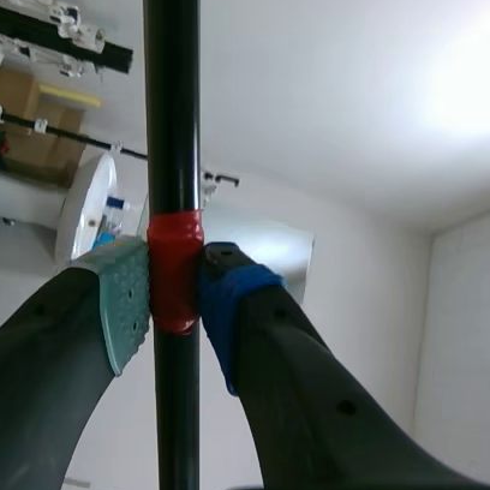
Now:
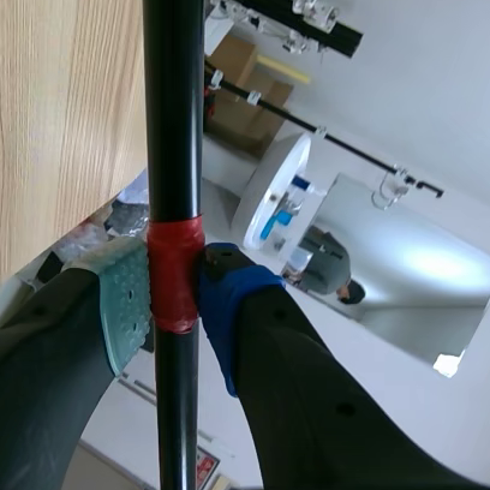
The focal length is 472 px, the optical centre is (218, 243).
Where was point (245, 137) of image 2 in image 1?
[48, 168]
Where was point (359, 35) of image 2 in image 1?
[130, 51]
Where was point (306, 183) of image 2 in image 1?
[121, 201]
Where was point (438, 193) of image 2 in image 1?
[236, 182]
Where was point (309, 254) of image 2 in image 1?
hidden
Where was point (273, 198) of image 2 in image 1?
[92, 223]
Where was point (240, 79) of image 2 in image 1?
[27, 111]
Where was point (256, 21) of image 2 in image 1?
[26, 50]
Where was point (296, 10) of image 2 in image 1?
[62, 34]
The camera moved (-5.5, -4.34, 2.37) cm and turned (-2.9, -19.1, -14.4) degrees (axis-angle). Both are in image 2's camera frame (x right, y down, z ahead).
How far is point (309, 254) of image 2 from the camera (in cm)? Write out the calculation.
Match in image 1: hidden, so can't triangulate
Depth by eye ≈ 229.2 cm
